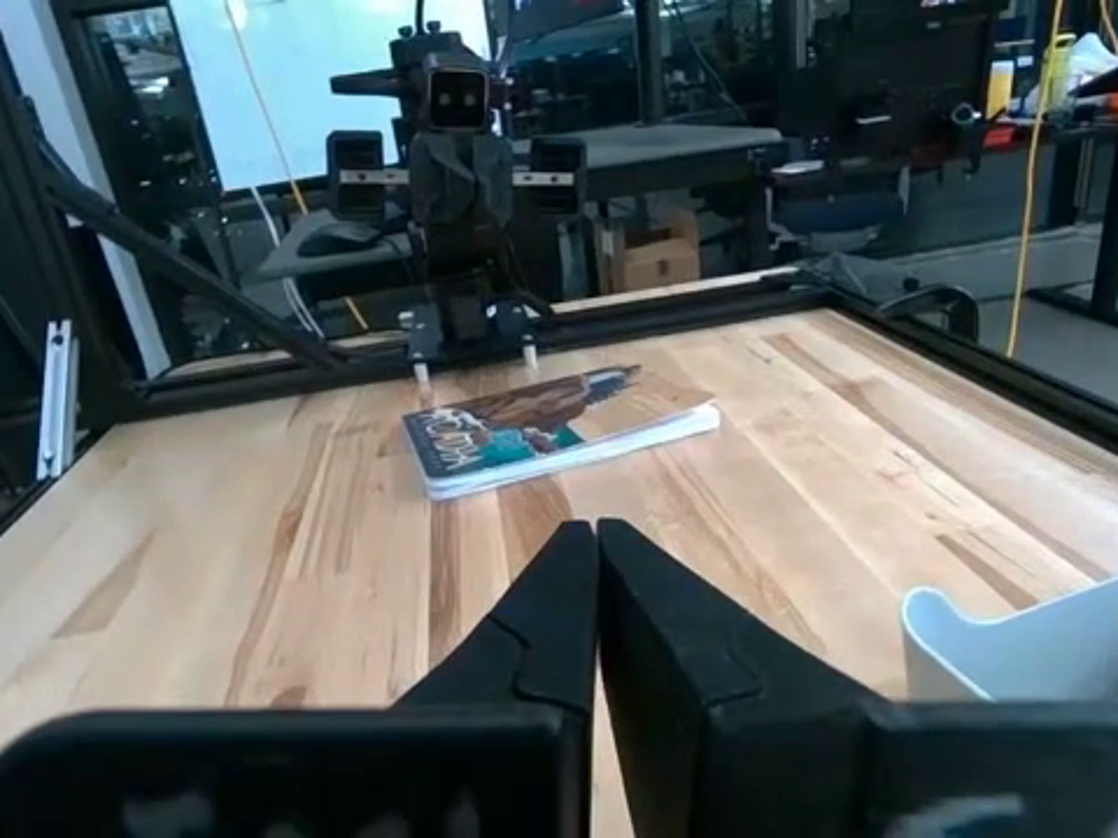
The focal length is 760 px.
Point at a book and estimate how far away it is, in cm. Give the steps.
Location: (492, 441)
Edges: (417, 459), (700, 388)
Span in the image = sqrt((700 - 417)^2 + (459 - 388)^2) = 292 px
Physical span ≈ 21.4 cm
Distance = focal length * physical span / span in the image = 760 * 21.4 / 292 = 55.7 cm
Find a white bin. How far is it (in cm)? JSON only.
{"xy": [1091, 648], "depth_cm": 29.3}
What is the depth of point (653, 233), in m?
3.49
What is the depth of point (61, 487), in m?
0.59
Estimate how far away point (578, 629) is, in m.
0.07
